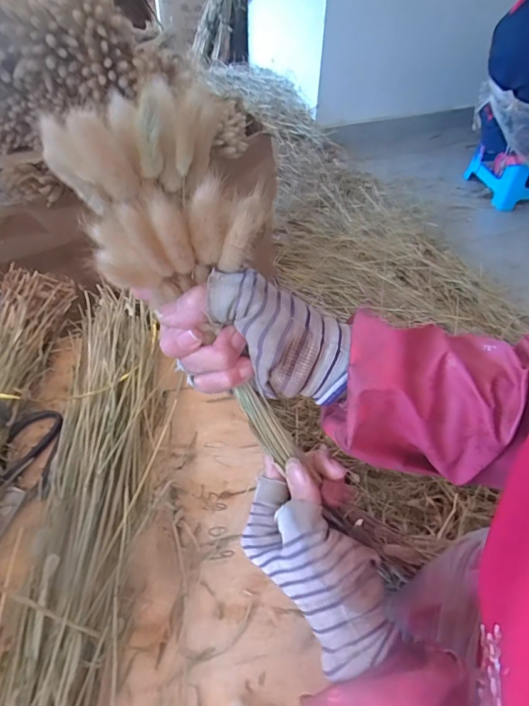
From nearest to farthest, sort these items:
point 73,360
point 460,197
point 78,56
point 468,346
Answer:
point 468,346
point 73,360
point 78,56
point 460,197

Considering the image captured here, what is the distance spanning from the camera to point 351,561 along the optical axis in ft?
0.890

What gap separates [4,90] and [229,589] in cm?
83.6

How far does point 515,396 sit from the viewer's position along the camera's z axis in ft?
0.974

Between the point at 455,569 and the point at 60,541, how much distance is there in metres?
0.339

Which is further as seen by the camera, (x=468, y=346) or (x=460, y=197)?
(x=460, y=197)

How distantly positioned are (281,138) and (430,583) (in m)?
2.028

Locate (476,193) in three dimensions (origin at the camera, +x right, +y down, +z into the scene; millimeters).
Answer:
(936, -703, 1944)

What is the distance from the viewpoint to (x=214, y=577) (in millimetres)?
409

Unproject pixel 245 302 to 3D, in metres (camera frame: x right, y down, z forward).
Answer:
(-0.011, -0.029, 0.254)

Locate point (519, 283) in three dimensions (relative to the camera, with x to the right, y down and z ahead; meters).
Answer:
(0.874, -0.237, 1.512)

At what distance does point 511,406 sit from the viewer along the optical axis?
0.973 feet

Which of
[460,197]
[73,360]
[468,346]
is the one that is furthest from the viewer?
[460,197]

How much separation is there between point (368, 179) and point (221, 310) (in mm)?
1842

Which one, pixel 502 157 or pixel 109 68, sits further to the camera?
pixel 502 157

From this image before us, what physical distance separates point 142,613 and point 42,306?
1.289 ft

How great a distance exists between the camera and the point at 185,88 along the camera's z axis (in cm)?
76.4

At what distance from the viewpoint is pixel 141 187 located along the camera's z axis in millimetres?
252

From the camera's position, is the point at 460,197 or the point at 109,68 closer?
the point at 109,68

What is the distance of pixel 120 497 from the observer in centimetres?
42.4

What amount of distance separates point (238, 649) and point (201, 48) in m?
2.857

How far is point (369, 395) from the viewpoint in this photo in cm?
27.4

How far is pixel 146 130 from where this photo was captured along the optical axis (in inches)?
9.35
